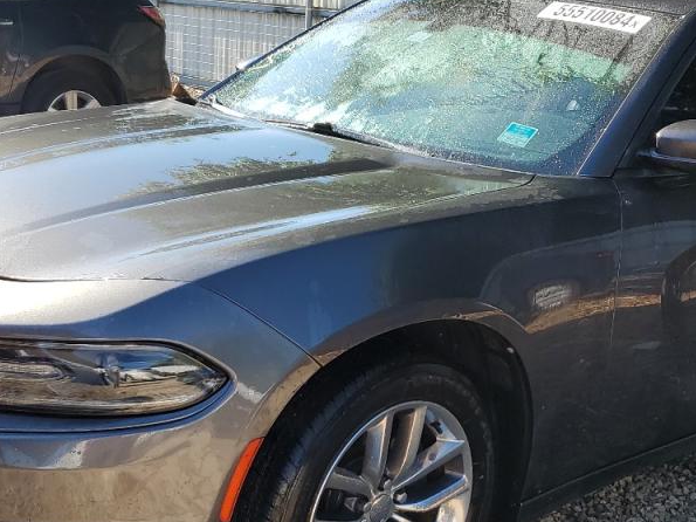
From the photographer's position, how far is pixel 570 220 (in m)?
2.99

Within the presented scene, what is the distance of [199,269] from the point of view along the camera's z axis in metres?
2.42

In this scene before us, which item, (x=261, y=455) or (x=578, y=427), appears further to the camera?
(x=578, y=427)

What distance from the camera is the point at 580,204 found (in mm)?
3038

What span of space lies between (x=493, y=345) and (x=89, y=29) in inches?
254

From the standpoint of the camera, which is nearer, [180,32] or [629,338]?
[629,338]

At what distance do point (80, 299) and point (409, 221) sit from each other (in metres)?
0.80

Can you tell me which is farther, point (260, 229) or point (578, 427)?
point (578, 427)

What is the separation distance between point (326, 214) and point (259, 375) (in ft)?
1.72

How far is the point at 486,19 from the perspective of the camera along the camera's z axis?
3.79 metres

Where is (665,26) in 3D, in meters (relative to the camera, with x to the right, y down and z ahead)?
(0.94, -0.70, 3.49)

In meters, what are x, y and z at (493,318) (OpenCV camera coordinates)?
(0.35, 0.14, 2.80)

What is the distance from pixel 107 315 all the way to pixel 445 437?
94 cm

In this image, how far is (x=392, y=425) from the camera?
273 centimetres

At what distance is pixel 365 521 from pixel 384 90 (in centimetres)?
151

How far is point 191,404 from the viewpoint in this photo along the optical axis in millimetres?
2336

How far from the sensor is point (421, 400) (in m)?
2.72

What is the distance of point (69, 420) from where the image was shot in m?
2.33

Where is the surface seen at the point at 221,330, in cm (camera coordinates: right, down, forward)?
(-25, 14, 235)

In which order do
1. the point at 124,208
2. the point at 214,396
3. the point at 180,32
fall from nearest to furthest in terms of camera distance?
1. the point at 214,396
2. the point at 124,208
3. the point at 180,32

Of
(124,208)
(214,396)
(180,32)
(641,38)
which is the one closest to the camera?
(214,396)

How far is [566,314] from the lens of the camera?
2.97 m

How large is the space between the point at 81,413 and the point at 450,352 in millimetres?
925
